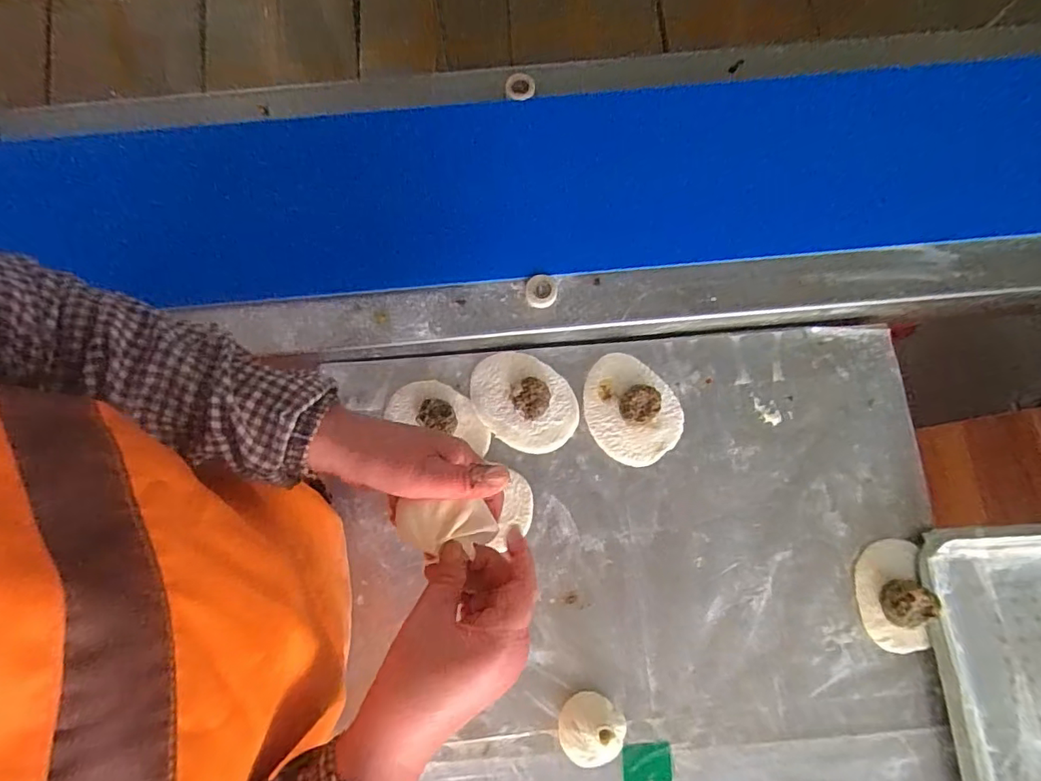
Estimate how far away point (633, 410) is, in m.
0.51
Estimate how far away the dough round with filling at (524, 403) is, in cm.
52.1
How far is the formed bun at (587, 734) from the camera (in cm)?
45.4
